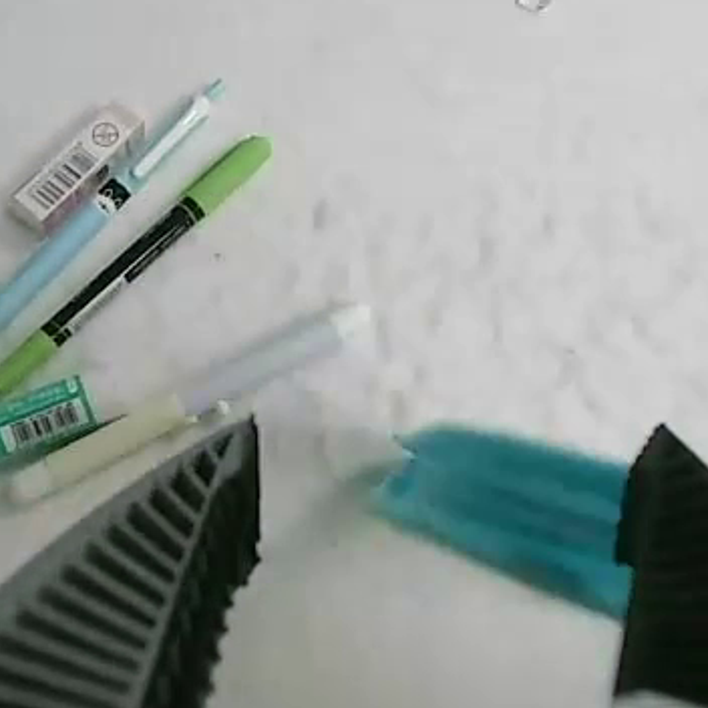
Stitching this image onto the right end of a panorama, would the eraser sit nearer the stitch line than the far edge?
yes
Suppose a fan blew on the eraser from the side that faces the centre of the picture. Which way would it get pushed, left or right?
left
